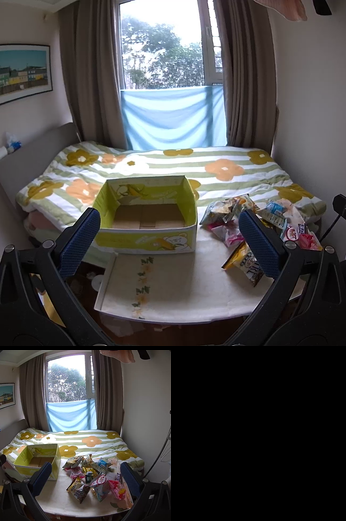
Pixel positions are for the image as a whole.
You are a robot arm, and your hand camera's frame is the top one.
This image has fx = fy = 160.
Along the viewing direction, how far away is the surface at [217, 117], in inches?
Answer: 64.3 inches.
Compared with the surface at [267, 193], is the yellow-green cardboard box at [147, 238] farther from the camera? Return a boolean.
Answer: False
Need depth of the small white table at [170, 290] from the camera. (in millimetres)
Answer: 345 millimetres.
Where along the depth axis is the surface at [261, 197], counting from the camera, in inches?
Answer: 32.8 inches.
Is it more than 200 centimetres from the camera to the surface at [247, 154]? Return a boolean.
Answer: False
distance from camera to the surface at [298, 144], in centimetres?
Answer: 102.6 centimetres.
